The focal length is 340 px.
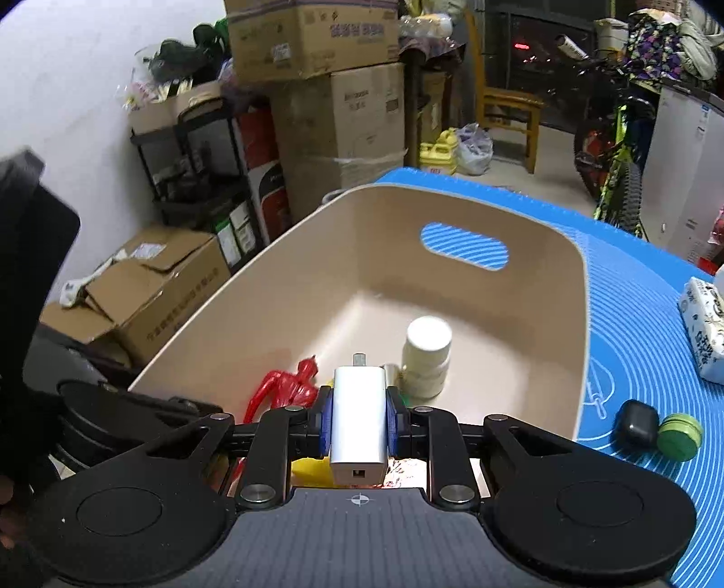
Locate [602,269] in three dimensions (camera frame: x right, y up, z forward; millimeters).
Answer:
(327, 67, 370)

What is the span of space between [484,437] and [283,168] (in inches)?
43.91

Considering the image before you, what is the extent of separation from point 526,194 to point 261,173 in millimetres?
1242

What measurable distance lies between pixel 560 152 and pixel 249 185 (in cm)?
218.7

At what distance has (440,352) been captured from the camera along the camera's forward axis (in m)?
0.228

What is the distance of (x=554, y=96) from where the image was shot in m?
2.127

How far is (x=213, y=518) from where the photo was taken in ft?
0.154

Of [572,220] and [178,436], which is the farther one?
[572,220]

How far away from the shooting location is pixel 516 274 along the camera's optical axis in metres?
0.268

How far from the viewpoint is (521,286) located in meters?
0.271

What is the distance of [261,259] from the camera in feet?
0.717

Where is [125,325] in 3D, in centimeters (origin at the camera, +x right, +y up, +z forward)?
(-57.8, -1.7, 68.5)

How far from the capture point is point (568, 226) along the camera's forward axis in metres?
0.442

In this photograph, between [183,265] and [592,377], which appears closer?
[592,377]

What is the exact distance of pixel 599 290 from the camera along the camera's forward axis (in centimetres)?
34.4

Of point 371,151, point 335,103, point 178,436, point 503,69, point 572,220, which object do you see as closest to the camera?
point 178,436

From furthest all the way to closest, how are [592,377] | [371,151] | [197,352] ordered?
1. [371,151]
2. [592,377]
3. [197,352]

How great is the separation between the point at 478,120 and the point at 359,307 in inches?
70.05

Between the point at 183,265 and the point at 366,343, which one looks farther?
the point at 183,265

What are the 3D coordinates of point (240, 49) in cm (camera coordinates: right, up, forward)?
(-32.4, 72.6, 65.5)

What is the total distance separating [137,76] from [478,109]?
5.446ft

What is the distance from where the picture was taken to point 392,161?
43.64 inches

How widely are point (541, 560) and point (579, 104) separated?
3356 mm
